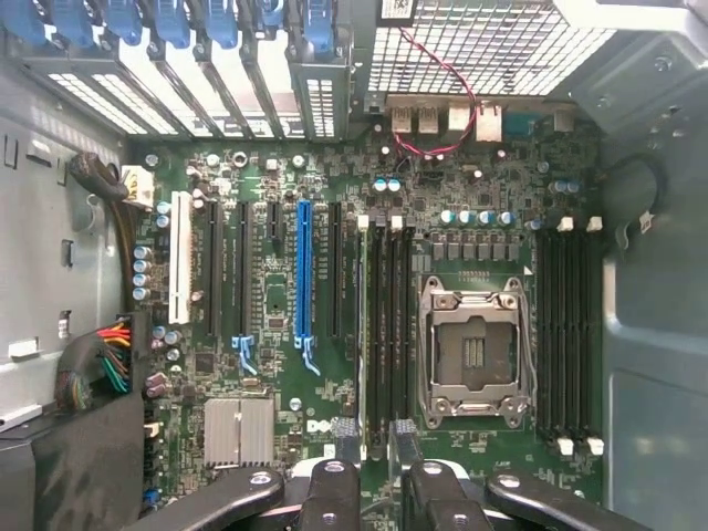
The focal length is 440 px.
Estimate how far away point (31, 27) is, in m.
0.180
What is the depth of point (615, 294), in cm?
29.6
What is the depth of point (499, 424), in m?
0.298
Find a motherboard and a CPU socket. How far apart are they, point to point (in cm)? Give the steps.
Motherboard: at (367, 282), depth ≈ 29.6 cm
CPU socket: at (476, 370), depth ≈ 29.6 cm
Difference across the image ≈ 9.5 cm
Depth difference = 29.6 − 29.6 = 0.0 cm
Distance = √(difference across the image² + depth difference²) = √(9.5² + 0.0²) = 9.5 cm
